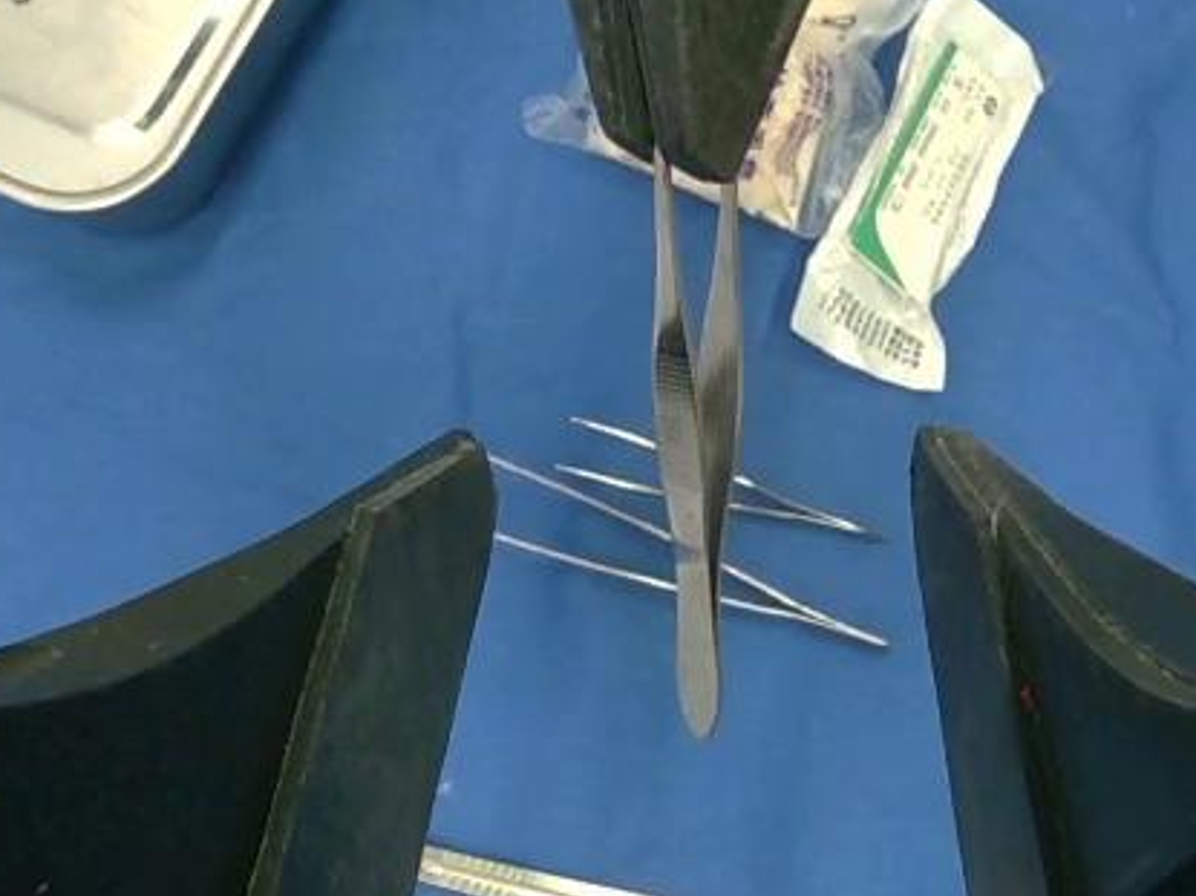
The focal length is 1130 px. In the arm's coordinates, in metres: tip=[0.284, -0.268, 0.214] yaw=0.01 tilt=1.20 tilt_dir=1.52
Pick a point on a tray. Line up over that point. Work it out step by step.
Tray: pixel (93, 99)
Spot straight below the gripper: (696, 459)
Offset right in the image ≈ -0.167 m
Offset up in the image ≈ 0.141 m
Image right, in the arm's axes = (cos(yaw), sin(yaw)) = (cos(0.01), sin(0.01)) = (1.000, 0.010)
Image up, in the arm's axes = (-sin(yaw), cos(yaw)) = (-0.010, 1.000)
Move = offset right * image right + offset up * image up = -0.167 * (1.000, 0.010) + 0.141 * (-0.010, 1.000) = (-0.168, 0.139) m
New position = tip + move = (0.284, -0.268) + (-0.168, 0.139) = (0.116, -0.129) m
Distance to move = sqrt((-0.168)^2 + 0.139^2) = 0.218 m
Already lined up (within 0.02 m)? 0.218 >= 0.02, so no
